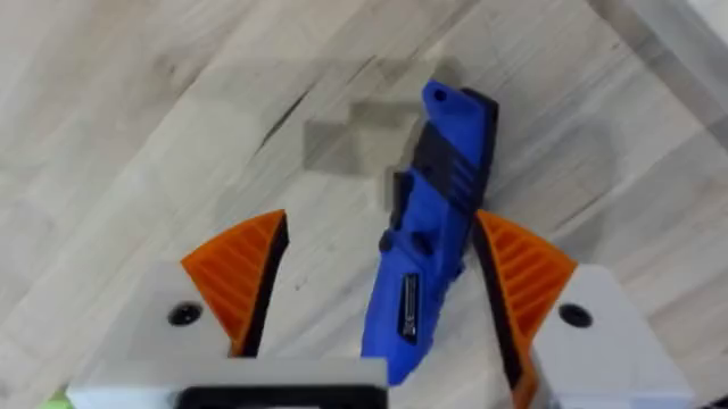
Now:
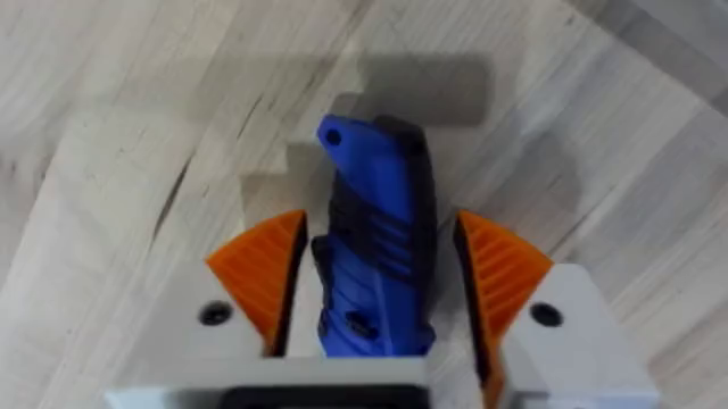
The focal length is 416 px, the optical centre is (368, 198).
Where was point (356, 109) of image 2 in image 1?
[445, 79]
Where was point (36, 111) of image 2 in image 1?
[205, 32]
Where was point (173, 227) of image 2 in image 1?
[278, 143]
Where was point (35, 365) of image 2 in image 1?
[131, 235]
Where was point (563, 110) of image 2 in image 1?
[596, 112]
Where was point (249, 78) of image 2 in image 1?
[371, 40]
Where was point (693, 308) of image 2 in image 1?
[664, 293]
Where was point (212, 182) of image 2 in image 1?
[319, 113]
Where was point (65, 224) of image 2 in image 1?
[195, 123]
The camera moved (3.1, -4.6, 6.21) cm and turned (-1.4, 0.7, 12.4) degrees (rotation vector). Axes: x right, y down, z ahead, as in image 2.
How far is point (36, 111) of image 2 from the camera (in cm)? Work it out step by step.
Match in image 1: (205, 32)
Lens distortion: small
Corrected for the turn = (205, 32) rotated by (1.4, -0.7, -12.4) degrees = (164, 59)
Parallax in x = 164 − 36 = 128 px
Pixels from centre = 164 − 368 = -204 px
Depth = (focal length × move right − pixels from centre × move ahead) / parallax = (416 × 3.1 − (-204) × 6.21) / 128 = (1289.6 − (-1266.84)) / 128 = 2556.44 / 128 = 20.0 cm
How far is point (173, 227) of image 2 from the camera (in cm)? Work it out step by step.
Match in image 1: (278, 143)
Lens distortion: small
Corrected for the turn = (278, 143) rotated by (1.4, -0.7, -12.4) degrees = (262, 154)
Parallax in x = 262 − 173 = 89 px
Pixels from centre = 262 − 368 = -106 px
Depth = (focal length × move right − pixels from centre × move ahead) / parallax = (416 × 3.1 − (-106) × 6.21) / 89 = (1289.6 − (-658.26)) / 89 = 1947.86 / 89 = 21.9 cm
